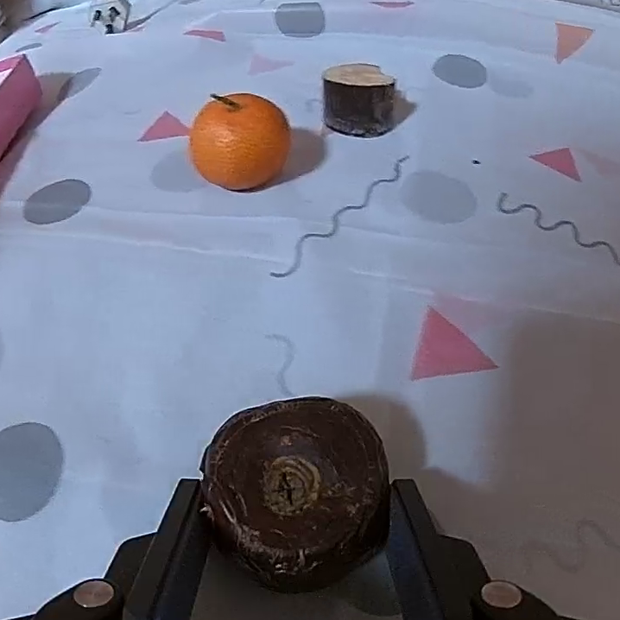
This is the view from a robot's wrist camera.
From the image, the width of the dark cut stub at pixel (294, 490) is estimated at 1.5in.
In camera coordinates, the dark cut stub at pixel (294, 490) has a depth of 4.2in.
